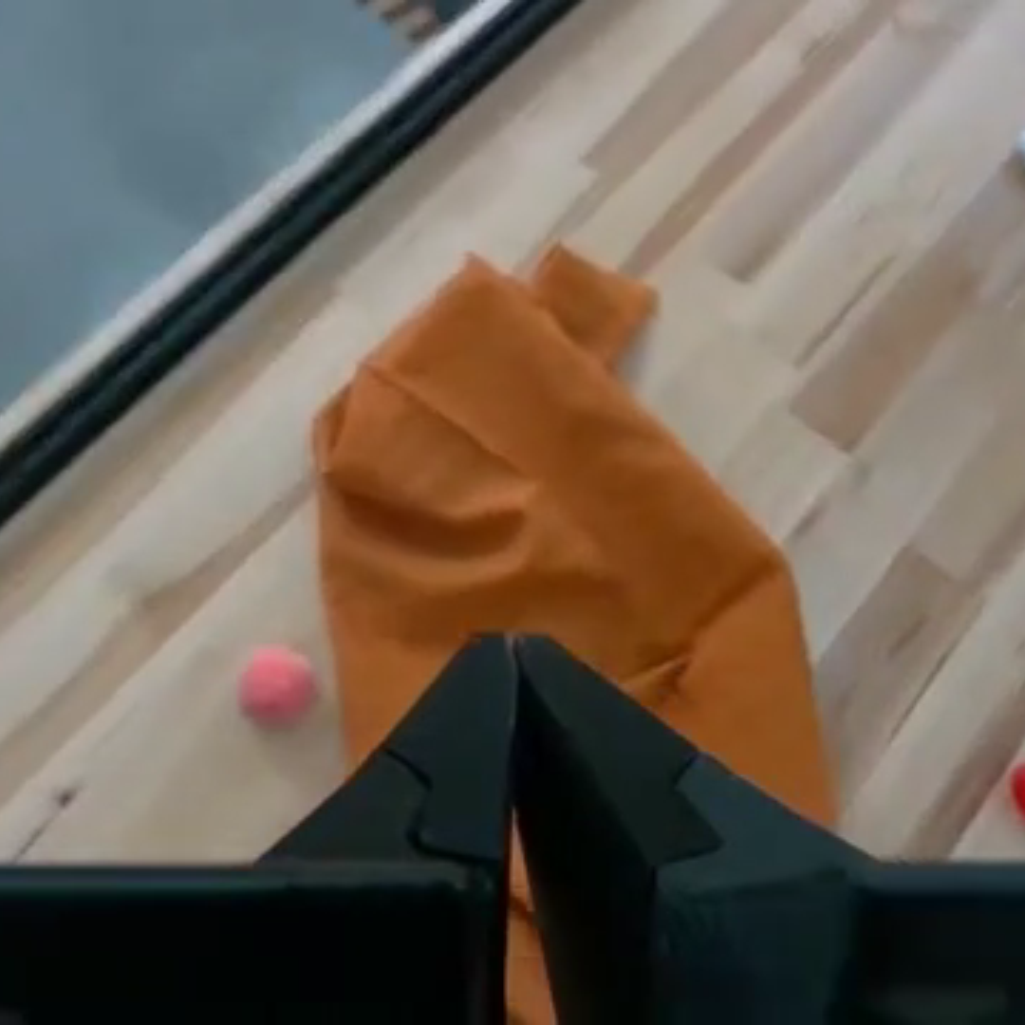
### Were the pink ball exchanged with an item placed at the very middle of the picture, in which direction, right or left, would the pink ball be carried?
right

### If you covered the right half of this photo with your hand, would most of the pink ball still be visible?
yes

